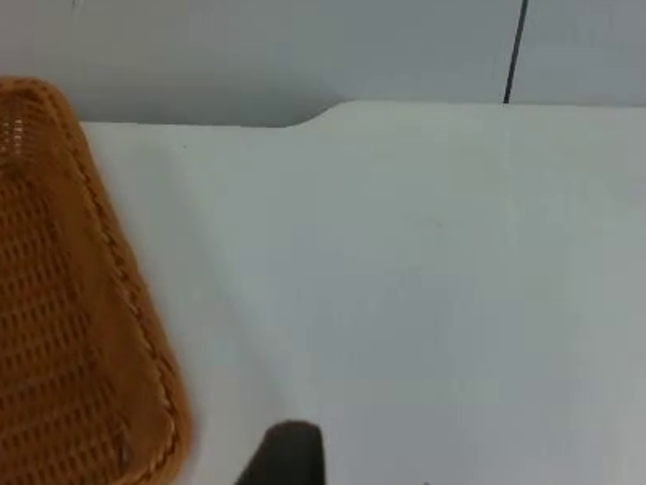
**What's the distance from my viewpoint to the surface at x=559, y=346?**
approximately 57.5 centimetres

**How far is the surface at x=125, y=209 from where the picture was taken?**
approximately 64.7 centimetres

**Taking 100 centimetres as the threshold, is the surface at x=527, y=136 beyond it from the camera? (yes/no)**
no

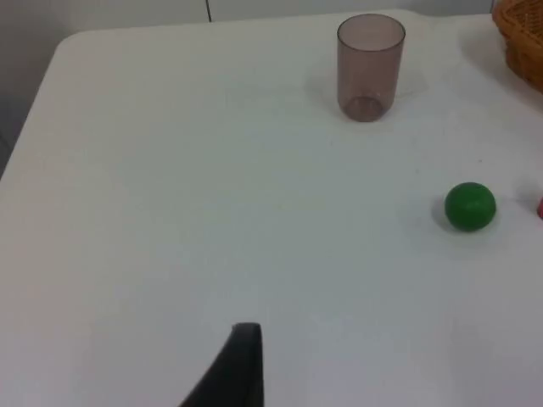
**What's the distance from my viewpoint to the surface at x=315, y=376?**
approximately 40.6 centimetres

**How far is the cup at x=370, y=65 from where the picture was taken?**
approximately 52.8 centimetres

**Taking 30 centimetres as the threshold, is the surface at x=226, y=147 beyond it from the camera? (yes/no)**
yes

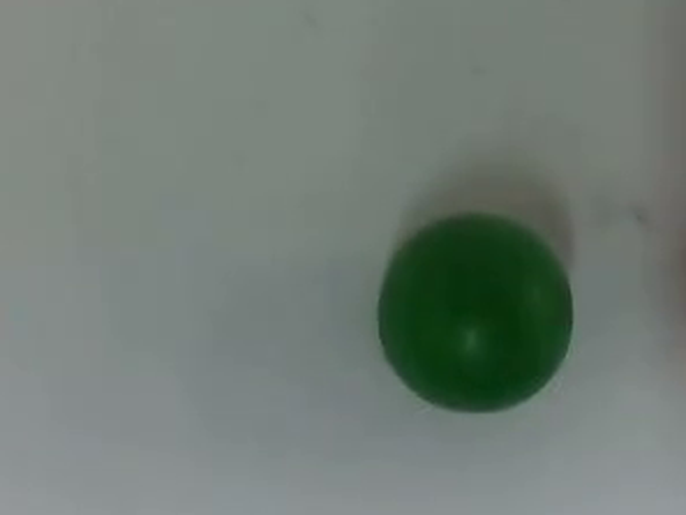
**What's the distance from my viewpoint to the surface at x=684, y=430?**
approximately 35.7 centimetres

**How far is the ball at x=476, y=310 from where the picture was taken?**
approximately 29.8 centimetres

**Taking 20 centimetres as the threshold, is the surface at x=585, y=77 beyond it from the camera? (yes/no)**
yes

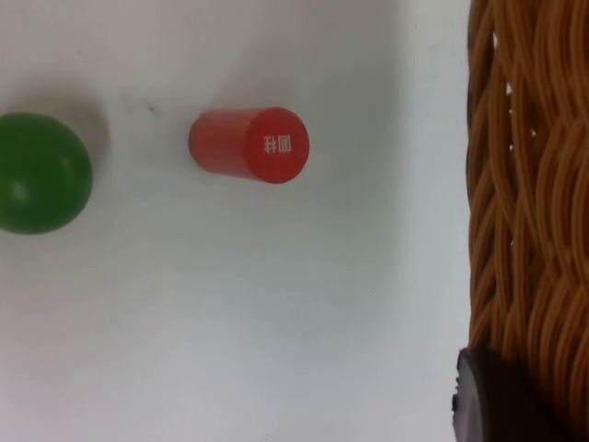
**What's the distance from my viewpoint to the woven wall at x=530, y=212?**
approximately 10.7 centimetres

**How far is the red cylinder at x=248, y=145 from where the picture was taken?**
approximately 21.5 centimetres

**Taking 48 centimetres as the threshold, is the surface at x=172, y=189 beyond it from the camera? (yes/no)**
no

